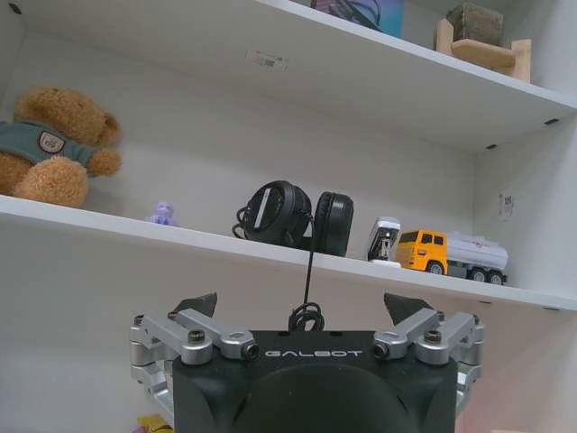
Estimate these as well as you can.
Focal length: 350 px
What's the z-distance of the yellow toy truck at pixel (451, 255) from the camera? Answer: 618 mm or so.
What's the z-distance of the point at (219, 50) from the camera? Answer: 596 mm or so.
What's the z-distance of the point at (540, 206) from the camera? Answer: 647 mm or so.
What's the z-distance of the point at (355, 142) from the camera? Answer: 754 mm or so.
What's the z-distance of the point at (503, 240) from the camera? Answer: 708 mm or so.
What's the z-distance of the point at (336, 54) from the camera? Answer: 564 mm or so.
